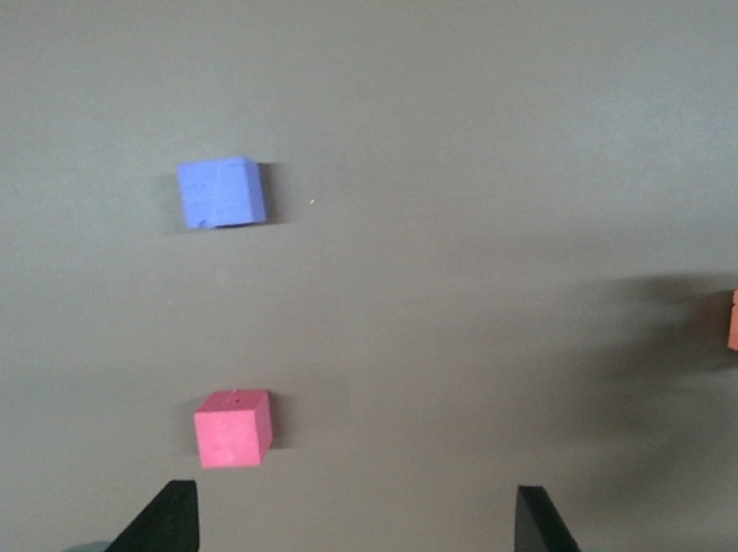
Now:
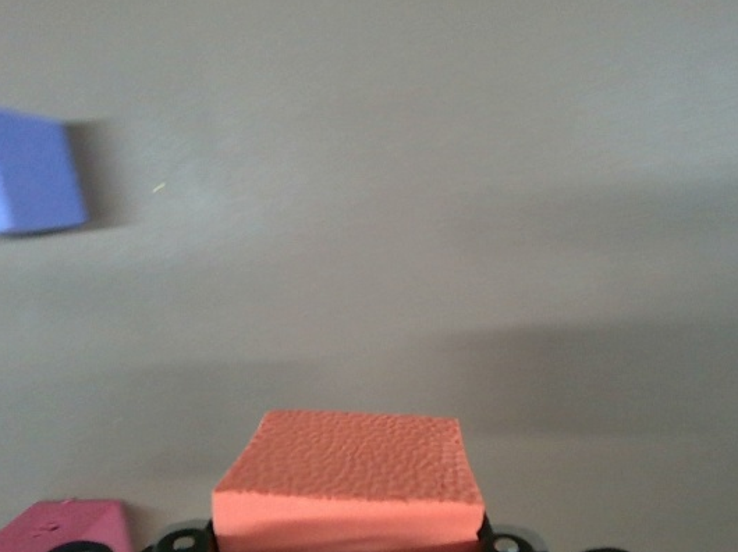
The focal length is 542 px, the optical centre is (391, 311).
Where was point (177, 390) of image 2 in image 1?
[311, 320]
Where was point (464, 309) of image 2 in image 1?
[479, 274]
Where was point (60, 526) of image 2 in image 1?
[240, 400]
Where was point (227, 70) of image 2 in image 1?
[355, 139]
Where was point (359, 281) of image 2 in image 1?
[422, 257]
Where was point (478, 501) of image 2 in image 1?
moved
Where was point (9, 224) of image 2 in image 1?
[250, 219]
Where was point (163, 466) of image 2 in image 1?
[297, 367]
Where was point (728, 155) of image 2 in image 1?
[616, 195]
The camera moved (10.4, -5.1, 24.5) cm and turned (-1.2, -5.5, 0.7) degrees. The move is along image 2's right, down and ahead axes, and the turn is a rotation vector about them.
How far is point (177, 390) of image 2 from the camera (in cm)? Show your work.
In image 1: (311, 320)
Lens distortion: small
Corrected for the turn = (311, 320) rotated by (1.2, 5.5, -0.7) degrees = (364, 309)
Parallax in x = 364 - 177 = 187 px
Pixels from centre = 364 - 391 = -27 px
Depth = (focal length * move right - pixels from centre * move ahead) / parallax = (542 * 10.4 - (-27) * 24.5) / 187 = (5636.8 - (-661.5)) / 187 = 6298.3 / 187 = 33.7 cm
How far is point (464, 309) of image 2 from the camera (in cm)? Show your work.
In image 1: (479, 274)
Lens distortion: small
Corrected for the turn = (479, 274) rotated by (1.2, 5.5, -0.7) degrees = (533, 260)
Parallax in x = 533 - 464 = 69 px
Pixels from centre = 533 - 391 = 142 px
Depth = (focal length * move right - pixels from centre * move ahead) / parallax = (542 * 10.4 - 142 * 24.5) / 69 = (5636.8 - 3479) / 69 = 2157.8 / 69 = 31.3 cm
